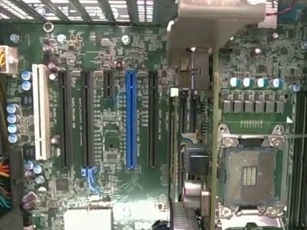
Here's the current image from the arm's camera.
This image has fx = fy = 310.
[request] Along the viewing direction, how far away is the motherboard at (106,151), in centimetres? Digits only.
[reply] 29.9
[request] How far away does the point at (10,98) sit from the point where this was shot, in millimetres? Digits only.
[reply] 296
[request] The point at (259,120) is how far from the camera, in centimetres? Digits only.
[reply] 30.0
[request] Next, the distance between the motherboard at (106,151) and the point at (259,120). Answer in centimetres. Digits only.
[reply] 15.0
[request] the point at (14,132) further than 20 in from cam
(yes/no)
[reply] no
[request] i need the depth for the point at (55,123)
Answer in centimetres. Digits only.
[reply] 29.7
